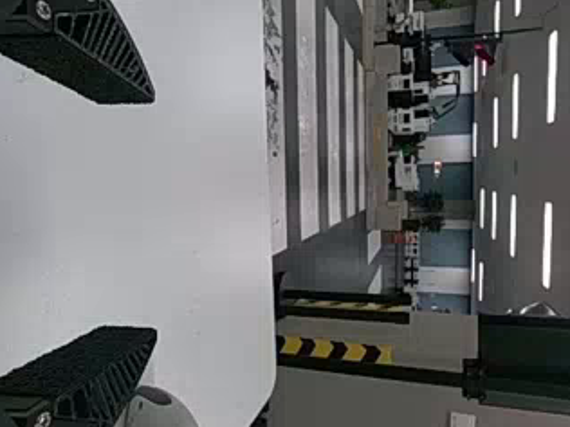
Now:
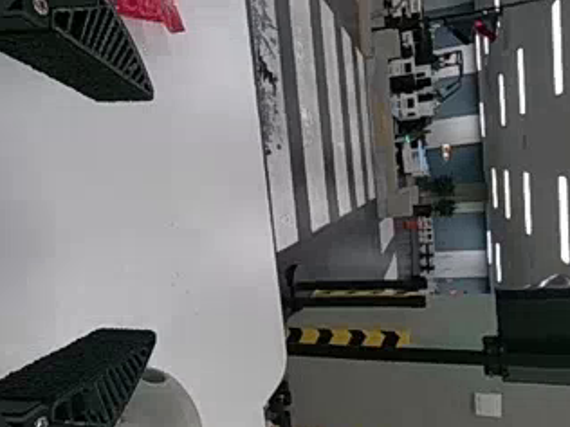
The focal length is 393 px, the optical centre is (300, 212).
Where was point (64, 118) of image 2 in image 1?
[94, 146]
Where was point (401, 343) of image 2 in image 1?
[381, 359]
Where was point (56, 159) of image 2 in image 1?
[85, 186]
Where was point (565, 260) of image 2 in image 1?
[546, 285]
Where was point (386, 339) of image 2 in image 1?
[367, 354]
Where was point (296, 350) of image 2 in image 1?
[280, 360]
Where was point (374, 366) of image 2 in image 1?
[353, 381]
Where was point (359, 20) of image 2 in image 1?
[363, 34]
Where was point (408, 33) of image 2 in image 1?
[409, 50]
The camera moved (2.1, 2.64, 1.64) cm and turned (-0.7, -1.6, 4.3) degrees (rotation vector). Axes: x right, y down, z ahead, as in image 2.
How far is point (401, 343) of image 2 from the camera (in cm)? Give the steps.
In image 1: (381, 359)
Lens distortion: small
Without the rotation = (381, 359) rotated by (0.7, 1.6, -4.3) degrees = (403, 348)
Parallax in y = 348 − 343 = 5 px, too small to triangulate
Estimated depth ≈ 212.9 cm
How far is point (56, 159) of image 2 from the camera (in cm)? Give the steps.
In image 1: (85, 186)
Lens distortion: small
Without the rotation = (85, 186) rotated by (0.7, 1.6, -4.3) degrees = (97, 197)
Parallax in x = 97 − 56 = 41 px
Pixels from centre = 97 − 300 = -203 px
Depth = (focal length × move right − pixels from centre × move ahead) / parallax = (393 × 2.1 − (-203) × 1.64) / 41 = (825.3 − (-332.92)) / 41 = 1158.22 / 41 = 28.2 cm
